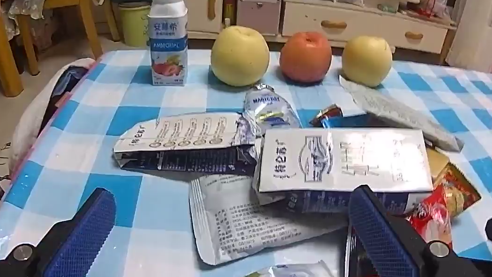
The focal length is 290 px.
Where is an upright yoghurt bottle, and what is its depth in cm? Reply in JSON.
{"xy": [168, 33], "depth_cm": 34.1}
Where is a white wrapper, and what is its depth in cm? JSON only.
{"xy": [246, 226], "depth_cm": 19.9}
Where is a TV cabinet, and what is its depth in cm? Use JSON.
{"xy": [326, 5], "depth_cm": 133.7}
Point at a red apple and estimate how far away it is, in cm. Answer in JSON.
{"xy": [306, 56], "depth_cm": 37.7}
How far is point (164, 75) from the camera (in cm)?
37.4
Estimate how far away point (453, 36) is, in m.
1.402
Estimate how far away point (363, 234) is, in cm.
9.0
